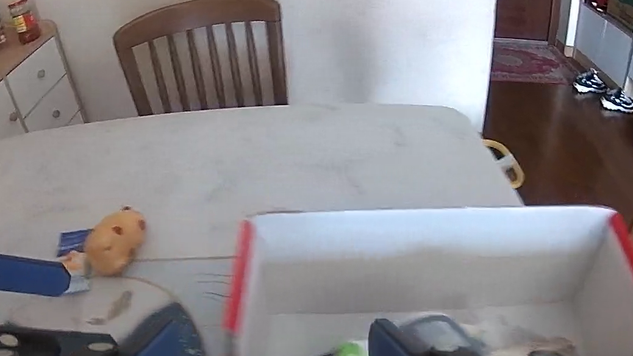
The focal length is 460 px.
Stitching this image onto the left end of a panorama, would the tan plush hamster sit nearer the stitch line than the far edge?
No.
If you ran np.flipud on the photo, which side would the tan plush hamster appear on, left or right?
Left.
